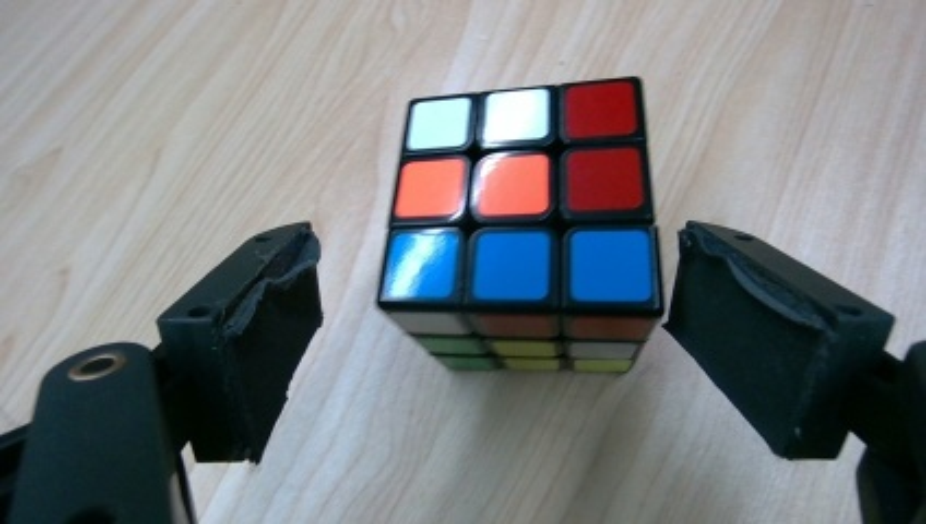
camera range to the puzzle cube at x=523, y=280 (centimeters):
9.2
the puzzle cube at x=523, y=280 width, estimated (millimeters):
54
